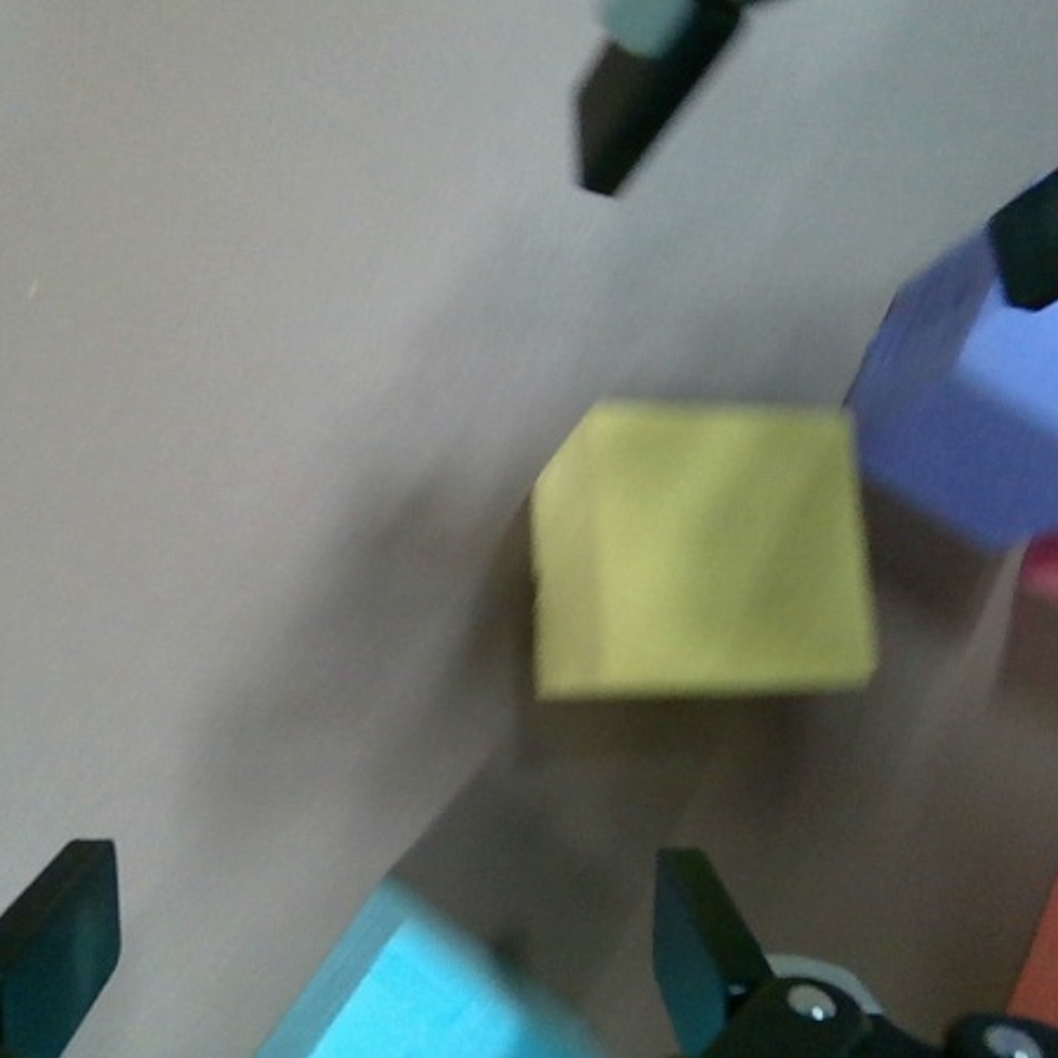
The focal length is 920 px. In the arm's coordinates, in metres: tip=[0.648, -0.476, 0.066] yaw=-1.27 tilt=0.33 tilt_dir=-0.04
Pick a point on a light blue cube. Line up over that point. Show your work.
Light blue cube: pixel (427, 1026)
Going straight down, the gripper lands at: (375, 854)
Offset right in the image ≈ 0.008 m
Offset up in the image ≈ -0.026 m
Image right, in the arm's axes = (cos(yaw), sin(yaw)) = (cos(-1.27), sin(-1.27)) = (0.296, -0.955)
Image up, in the arm's axes = (-sin(yaw), cos(yaw)) = (0.955, 0.296)
Move = offset right × image right + offset up × image up = 0.008 × (0.296, -0.955) + (-0.026) × (0.955, 0.296) = (-0.022, -0.015) m
Target = tip + move = (0.648, -0.476) + (-0.022, -0.015) = (0.626, -0.491) m
Distance to move = √((-0.022)² + (-0.015)²) = 0.027 m
Lined up before the move (within 0.02 m)? 0.027 ≥ 0.02, so no
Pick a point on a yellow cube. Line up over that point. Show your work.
Yellow cube: pixel (703, 547)
Going straight down, the gripper lands at: (375, 854)
Offset right in the image ≈ 0.067 m
Offset up in the image ≈ 0.066 m
Image right, in the arm's axes = (cos(yaw), sin(yaw)) = (cos(-1.27), sin(-1.27)) = (0.296, -0.955)
Image up, in the arm's axes = (-sin(yaw), cos(yaw)) = (0.955, 0.296)
Move = offset right × image right + offset up × image up = 0.067 × (0.296, -0.955) + 0.066 × (0.955, 0.296) = (0.083, -0.044) m
Target = tip + move = (0.648, -0.476) + (0.083, -0.044) = (0.731, -0.520) m
Distance to move = √(0.083² + (-0.044)²) = 0.094 m
Lined up before the move (within 0.02 m)? 0.094 ≥ 0.02, so no
